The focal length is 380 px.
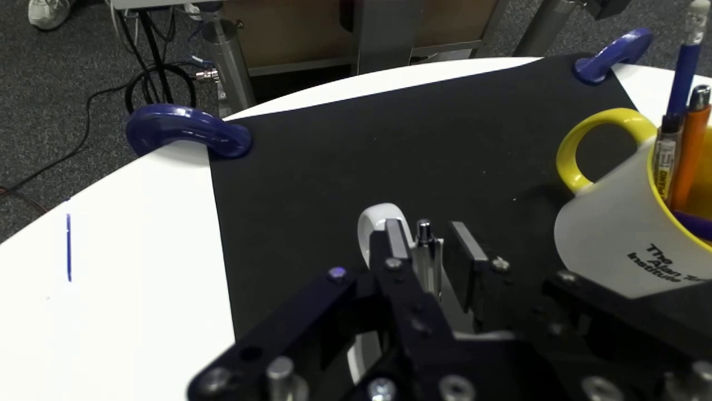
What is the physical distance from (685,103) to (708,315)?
17.1cm

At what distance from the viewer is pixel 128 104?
0.673m

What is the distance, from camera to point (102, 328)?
24.9 cm

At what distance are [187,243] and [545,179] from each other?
28.0 centimetres

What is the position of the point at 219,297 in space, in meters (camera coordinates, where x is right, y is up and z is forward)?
(-0.089, -0.066, 0.259)

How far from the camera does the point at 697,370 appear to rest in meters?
0.080

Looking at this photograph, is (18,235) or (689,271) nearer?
(689,271)

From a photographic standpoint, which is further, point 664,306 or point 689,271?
point 664,306

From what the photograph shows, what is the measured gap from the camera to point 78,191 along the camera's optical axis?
1063 mm

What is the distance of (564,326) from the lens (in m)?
0.091

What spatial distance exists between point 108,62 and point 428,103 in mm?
1310

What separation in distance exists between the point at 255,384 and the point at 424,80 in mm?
315

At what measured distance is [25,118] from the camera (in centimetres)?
115.1

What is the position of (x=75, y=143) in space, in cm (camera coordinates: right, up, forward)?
(-80.8, 16.5, 112.2)

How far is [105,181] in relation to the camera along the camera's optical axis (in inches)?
11.47

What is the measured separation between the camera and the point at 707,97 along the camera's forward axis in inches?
7.24

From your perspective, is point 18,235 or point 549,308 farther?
point 18,235

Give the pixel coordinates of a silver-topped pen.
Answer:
(427, 262)
